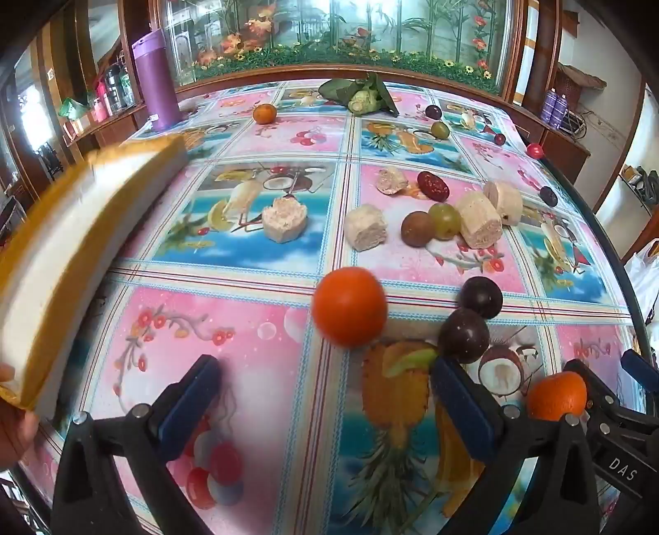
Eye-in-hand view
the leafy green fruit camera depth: 28 centimetres
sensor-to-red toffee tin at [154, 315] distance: no red toffee tin in this image
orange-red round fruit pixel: [349, 307]
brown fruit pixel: [418, 229]
